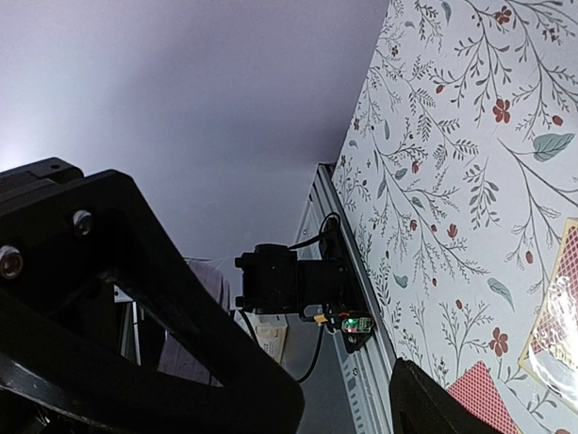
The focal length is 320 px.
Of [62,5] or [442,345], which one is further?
[62,5]

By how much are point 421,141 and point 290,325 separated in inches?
21.12

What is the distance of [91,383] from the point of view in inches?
1.54

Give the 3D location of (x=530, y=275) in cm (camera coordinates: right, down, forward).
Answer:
(15.4, 3.7, 16.3)

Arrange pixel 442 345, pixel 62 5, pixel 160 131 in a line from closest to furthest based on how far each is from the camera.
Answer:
1. pixel 442 345
2. pixel 62 5
3. pixel 160 131

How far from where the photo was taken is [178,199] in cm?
60.1

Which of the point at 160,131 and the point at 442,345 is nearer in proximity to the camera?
the point at 442,345

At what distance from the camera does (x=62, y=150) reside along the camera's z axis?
471 millimetres

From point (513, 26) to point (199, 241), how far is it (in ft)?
2.196

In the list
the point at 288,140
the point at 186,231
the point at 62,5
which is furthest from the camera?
the point at 186,231

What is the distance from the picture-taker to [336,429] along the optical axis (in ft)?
1.396

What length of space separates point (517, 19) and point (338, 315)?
1.171ft

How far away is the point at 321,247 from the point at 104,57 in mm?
443

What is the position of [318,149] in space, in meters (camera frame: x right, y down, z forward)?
(0.052, -0.119, 0.561)

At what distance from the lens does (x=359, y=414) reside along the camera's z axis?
1.183 feet

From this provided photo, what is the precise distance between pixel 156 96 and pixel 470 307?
483 mm

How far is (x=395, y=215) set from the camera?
33.0 centimetres

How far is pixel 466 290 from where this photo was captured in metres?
0.221

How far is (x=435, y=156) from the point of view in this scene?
266mm

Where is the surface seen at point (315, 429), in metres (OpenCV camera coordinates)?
(0.050, 0.399, 0.513)

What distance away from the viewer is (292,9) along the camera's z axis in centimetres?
37.9

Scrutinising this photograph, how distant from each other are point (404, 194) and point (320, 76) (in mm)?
251
